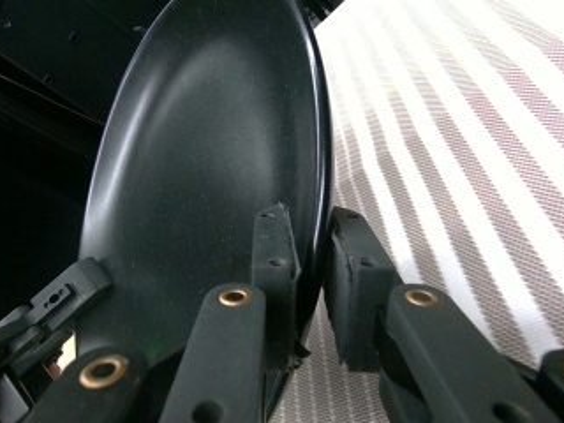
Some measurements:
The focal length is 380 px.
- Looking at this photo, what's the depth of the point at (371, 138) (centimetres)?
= 30
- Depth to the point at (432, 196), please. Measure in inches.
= 9
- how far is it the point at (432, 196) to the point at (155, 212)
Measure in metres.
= 0.17
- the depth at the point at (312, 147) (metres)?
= 0.11
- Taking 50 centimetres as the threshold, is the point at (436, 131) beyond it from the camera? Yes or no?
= no
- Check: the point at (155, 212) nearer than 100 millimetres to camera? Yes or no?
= no
